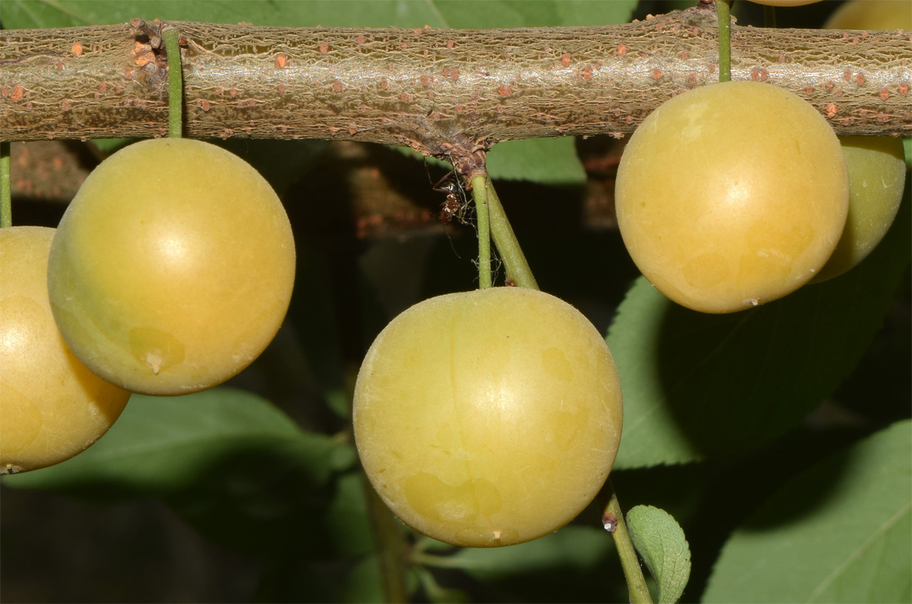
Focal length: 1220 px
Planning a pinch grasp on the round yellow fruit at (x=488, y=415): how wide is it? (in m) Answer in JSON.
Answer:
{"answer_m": 0.027}
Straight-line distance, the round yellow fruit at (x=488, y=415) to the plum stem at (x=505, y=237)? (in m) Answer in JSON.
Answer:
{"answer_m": 0.022}
